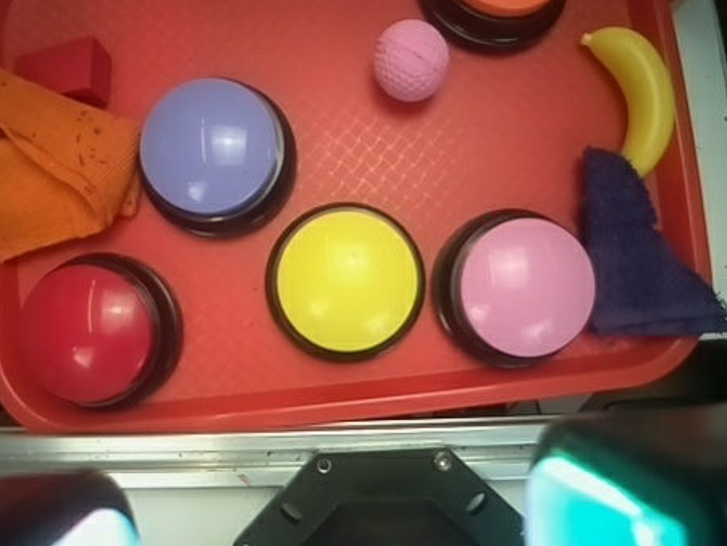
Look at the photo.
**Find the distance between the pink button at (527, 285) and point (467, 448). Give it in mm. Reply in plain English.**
Straight-line distance, the pink button at (527, 285) to point (467, 448): 96 mm.

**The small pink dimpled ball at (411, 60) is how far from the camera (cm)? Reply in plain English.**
From the lens, the small pink dimpled ball at (411, 60) is about 28.6 cm away.

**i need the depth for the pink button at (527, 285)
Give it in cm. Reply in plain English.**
The camera sees the pink button at (527, 285) at a depth of 28.0 cm.

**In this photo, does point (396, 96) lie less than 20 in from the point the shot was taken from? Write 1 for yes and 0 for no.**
1

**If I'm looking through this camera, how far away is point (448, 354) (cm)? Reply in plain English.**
The z-distance from the camera to point (448, 354) is 30.5 cm.

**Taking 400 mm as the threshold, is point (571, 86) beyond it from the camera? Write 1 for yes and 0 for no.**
0

